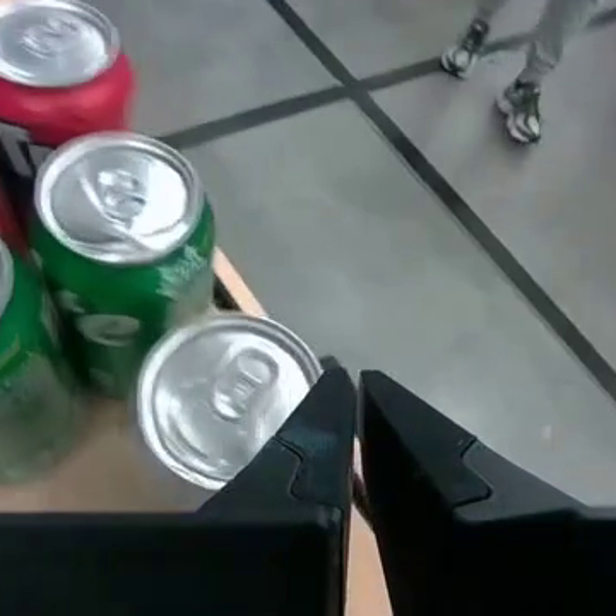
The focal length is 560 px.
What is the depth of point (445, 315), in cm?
154.2
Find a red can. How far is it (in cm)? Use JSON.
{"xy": [48, 71], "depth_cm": 21.0}
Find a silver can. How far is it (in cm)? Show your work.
Position in the image: (231, 370)
Endpoints: (155, 455), (276, 324)
Size in pixels = sqrt((276 - 155)^2 + (455 - 324)^2) = 178 px
Actual size ≈ 5.2 cm
Distance from the camera = focal length * actual size / size in pixels = 560 * 5.2 / 178 = 16.4 cm
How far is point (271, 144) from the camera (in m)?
1.734
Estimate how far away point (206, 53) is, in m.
1.883
